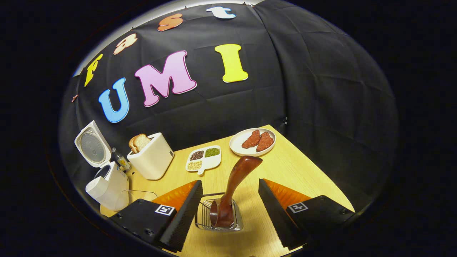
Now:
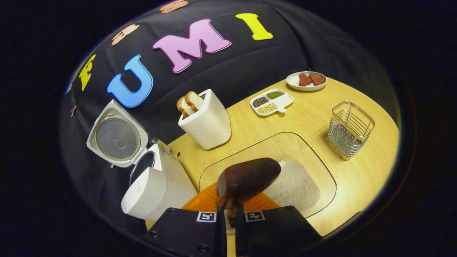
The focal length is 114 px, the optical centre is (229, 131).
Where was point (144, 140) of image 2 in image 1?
[108, 156]
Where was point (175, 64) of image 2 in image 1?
[147, 98]
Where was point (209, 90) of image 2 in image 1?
[159, 134]
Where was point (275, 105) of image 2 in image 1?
[201, 164]
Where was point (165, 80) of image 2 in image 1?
[138, 109]
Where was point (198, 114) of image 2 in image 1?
[137, 156]
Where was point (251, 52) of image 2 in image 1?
[215, 97]
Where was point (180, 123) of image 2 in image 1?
[127, 157]
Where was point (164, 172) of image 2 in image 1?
[108, 182]
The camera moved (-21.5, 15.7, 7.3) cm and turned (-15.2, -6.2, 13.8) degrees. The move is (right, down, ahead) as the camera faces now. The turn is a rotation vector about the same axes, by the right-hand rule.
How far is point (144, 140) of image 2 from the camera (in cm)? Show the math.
Same point in image 1: (108, 156)
Lens distortion: too large to triangulate
Depth by eye ≈ 34.0 cm
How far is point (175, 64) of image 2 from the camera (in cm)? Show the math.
Same point in image 1: (147, 98)
Lens distortion: too large to triangulate
Depth by eye ≈ 46.3 cm
